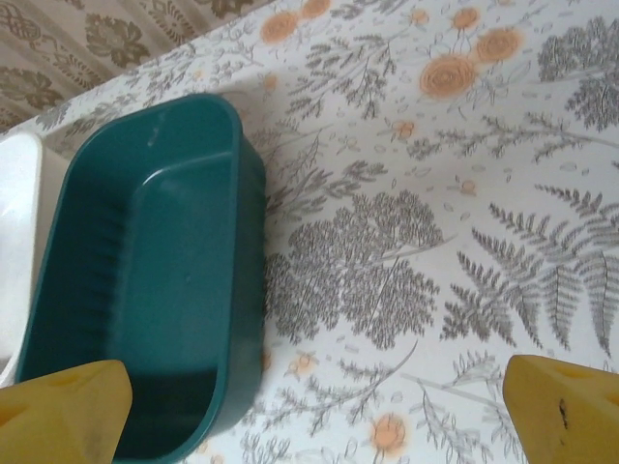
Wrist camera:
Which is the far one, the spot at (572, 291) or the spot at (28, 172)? the spot at (28, 172)
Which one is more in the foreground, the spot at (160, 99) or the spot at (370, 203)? the spot at (370, 203)
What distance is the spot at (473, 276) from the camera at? 23.0 centimetres
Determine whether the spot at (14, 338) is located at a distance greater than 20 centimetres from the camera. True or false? true
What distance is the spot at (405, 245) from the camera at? 25.2 centimetres
